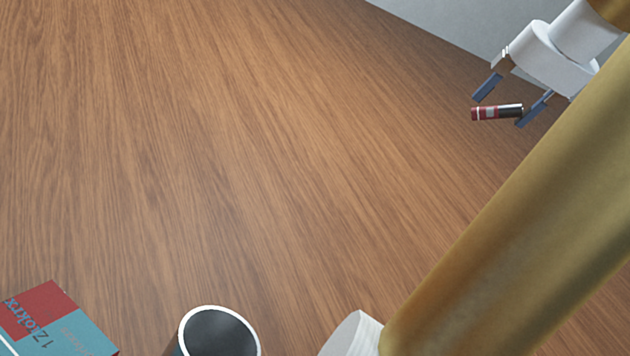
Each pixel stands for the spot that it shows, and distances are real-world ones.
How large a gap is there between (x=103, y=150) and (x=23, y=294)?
0.286 m

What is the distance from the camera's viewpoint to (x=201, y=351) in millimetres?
493

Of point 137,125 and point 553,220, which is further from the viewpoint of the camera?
point 137,125

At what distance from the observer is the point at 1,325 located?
0.416 meters

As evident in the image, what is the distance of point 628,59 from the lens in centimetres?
28.7

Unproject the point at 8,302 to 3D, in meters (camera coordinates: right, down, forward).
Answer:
(-0.252, 0.103, 0.433)

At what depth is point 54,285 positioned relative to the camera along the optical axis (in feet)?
1.533

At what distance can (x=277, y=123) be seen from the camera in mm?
1035

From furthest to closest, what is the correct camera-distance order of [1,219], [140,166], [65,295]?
[140,166]
[1,219]
[65,295]

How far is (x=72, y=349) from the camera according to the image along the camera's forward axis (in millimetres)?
430

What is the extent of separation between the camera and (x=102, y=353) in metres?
0.440

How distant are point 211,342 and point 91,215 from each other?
8.68 inches

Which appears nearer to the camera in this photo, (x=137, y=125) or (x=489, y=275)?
(x=489, y=275)

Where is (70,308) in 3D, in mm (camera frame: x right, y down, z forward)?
(-212, 113, 458)

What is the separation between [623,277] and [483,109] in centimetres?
96.0

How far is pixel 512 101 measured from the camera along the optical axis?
2.624 meters

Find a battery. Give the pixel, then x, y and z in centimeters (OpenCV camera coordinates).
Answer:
(496, 112), at (24.5, -8.9, 70.9)

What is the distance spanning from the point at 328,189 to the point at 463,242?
59.1 cm
